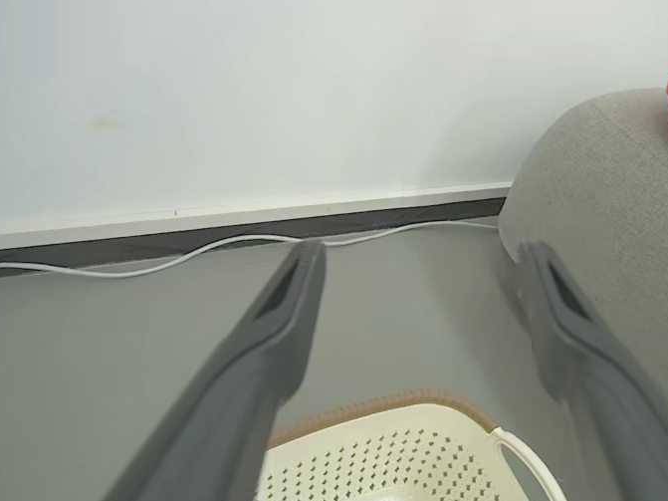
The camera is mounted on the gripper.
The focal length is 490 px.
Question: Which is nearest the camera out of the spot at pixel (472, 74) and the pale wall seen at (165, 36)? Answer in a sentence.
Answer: The pale wall seen at (165, 36) is nearer.

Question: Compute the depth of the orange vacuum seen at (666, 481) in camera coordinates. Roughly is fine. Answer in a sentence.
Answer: No orange vacuum in view, so I can't say.

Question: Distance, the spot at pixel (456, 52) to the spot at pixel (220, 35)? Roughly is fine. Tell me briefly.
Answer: Roughly 274 millimetres in a straight line.

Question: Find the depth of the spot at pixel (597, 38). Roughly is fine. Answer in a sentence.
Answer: The spot at pixel (597, 38) sits about 604 millimetres away.

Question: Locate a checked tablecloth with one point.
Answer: This photo doesn't show any checked tablecloth.

